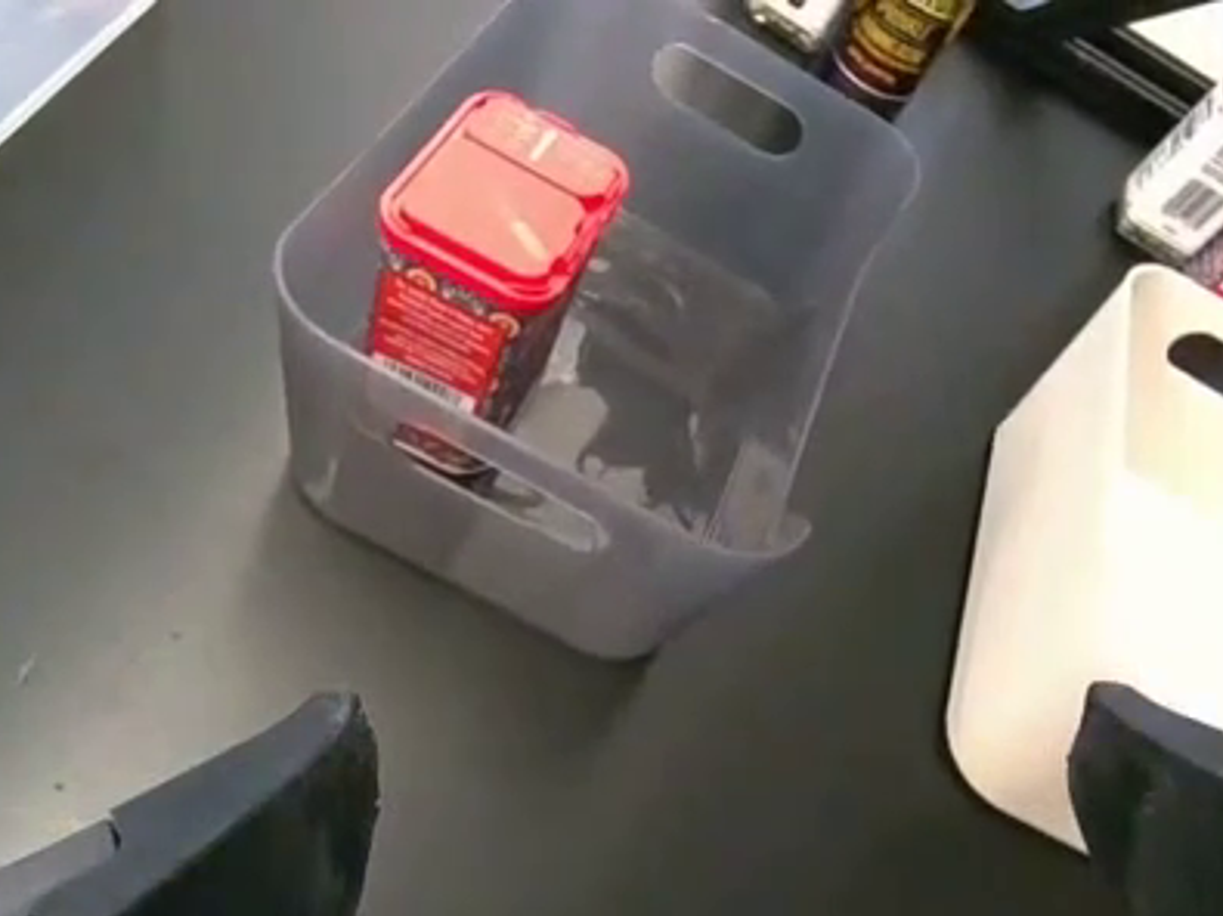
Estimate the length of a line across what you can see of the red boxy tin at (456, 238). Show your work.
True size ≈ 4.7 cm
Edge pixels: (382, 203), (570, 292)
Size in the image = sqrt((570 - 382)^2 + (292 - 203)^2) = 208 px
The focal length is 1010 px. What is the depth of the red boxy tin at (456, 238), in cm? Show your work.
Depth = focal length * true size / size in the image = 1010 * 4.7 / 208 = 22.8 cm
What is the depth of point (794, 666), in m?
0.318
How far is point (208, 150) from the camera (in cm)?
33.1
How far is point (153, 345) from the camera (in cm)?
28.9
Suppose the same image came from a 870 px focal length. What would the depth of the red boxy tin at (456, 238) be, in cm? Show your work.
Depth = focal length * true size / size in the image = 870 * 4.7 / 208 = 19.7 cm
